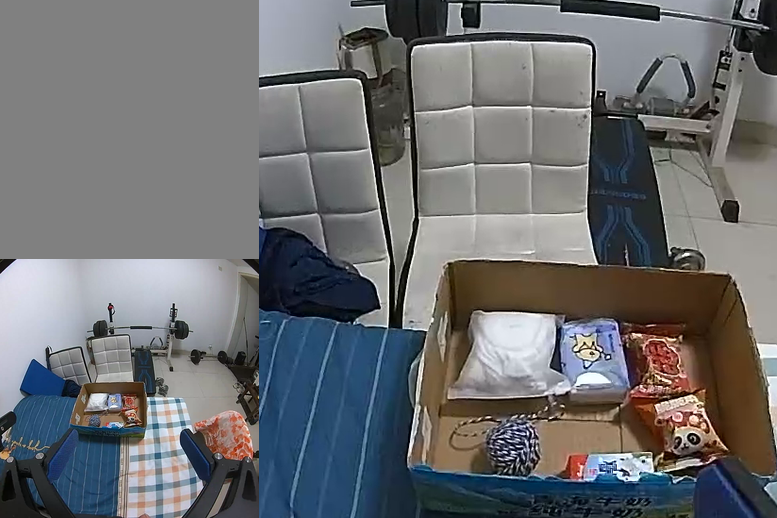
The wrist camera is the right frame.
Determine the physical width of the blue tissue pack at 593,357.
7.7 cm
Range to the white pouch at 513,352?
60.0 cm
